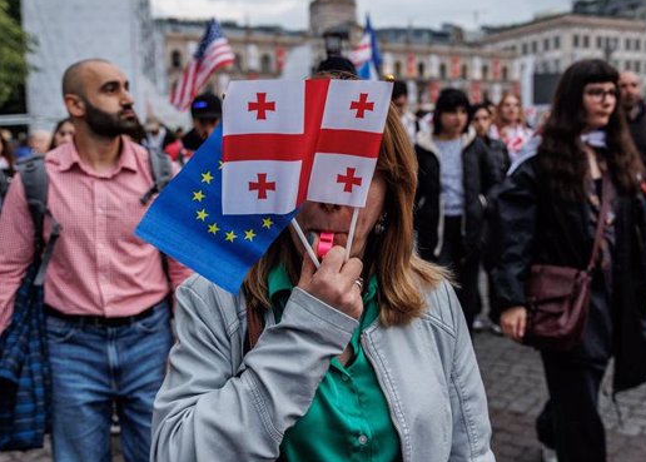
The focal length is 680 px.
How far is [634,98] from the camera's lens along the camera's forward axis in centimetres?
636

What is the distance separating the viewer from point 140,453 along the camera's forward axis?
2.77 m

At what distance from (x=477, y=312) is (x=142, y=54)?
23.9 meters

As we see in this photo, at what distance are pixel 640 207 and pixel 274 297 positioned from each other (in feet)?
7.47

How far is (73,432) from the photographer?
2614 millimetres

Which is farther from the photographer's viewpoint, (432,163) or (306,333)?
(432,163)

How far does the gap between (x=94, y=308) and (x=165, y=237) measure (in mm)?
1385

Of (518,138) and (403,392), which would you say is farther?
(518,138)

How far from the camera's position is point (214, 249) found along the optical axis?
1.38 meters

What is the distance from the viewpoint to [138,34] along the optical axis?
79.5 feet

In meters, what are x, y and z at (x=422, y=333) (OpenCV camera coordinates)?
(0.23, 0.23, 1.56)

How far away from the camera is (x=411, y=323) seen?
1549 millimetres

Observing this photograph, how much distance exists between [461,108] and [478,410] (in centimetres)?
428

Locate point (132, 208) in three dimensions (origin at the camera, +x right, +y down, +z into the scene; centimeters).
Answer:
(-76, -9, 273)

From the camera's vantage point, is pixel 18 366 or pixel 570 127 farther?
pixel 570 127

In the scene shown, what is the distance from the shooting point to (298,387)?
128 centimetres

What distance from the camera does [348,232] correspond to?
140 centimetres

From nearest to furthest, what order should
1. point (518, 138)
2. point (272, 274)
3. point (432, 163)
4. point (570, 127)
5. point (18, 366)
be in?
point (272, 274), point (18, 366), point (570, 127), point (432, 163), point (518, 138)

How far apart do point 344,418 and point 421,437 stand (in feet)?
0.58

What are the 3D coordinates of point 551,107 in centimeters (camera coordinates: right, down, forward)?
(110, -59, 332)

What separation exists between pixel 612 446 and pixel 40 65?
82.4 feet

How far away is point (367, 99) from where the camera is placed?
1326mm

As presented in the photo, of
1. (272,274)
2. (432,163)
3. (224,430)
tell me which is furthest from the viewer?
(432,163)
